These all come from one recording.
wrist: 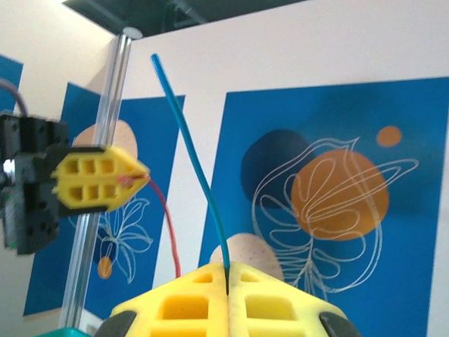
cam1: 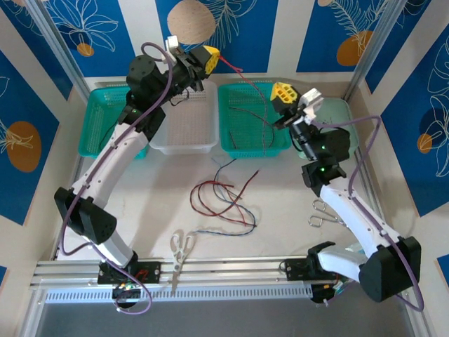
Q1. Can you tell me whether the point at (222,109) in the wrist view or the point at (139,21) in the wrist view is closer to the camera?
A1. the point at (222,109) in the wrist view

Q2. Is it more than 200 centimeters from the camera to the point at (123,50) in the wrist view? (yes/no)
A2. no

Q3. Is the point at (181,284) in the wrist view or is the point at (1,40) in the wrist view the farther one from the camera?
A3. the point at (1,40) in the wrist view

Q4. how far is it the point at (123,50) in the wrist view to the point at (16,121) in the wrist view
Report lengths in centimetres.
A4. around 76.1 centimeters

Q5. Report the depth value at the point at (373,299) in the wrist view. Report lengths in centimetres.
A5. around 46.0 centimeters

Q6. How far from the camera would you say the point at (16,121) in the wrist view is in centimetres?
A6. around 21.4 centimeters

